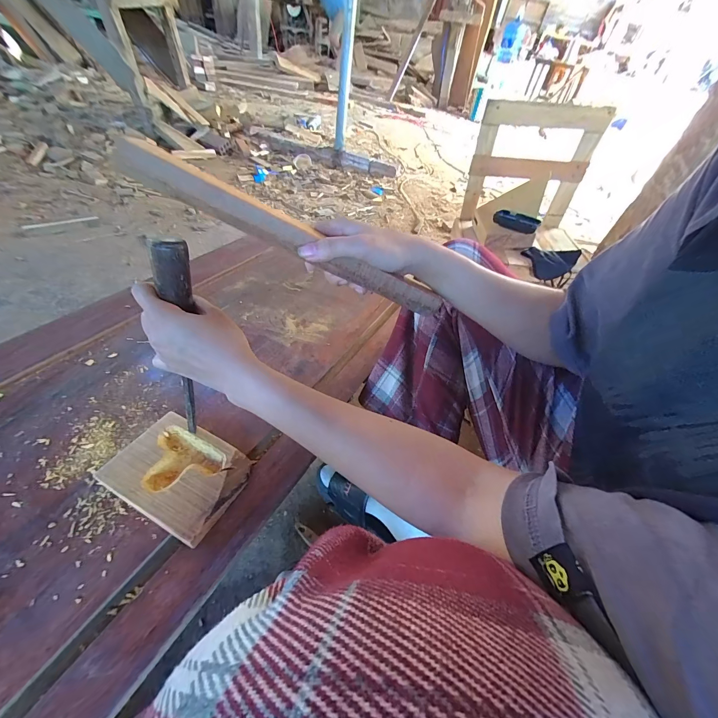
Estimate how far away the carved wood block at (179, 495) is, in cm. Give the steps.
Endpoints: (130, 443), (223, 513)
Actual span ~ 13.9 cm
Span in the image = sqrt((223 - 130)**2 + (513 - 443)**2) = 116 px
Focal length ~ 320 px
Depth = focal length * actual span / span in the image = 320 * 13.9 / 116 = 38.3 cm
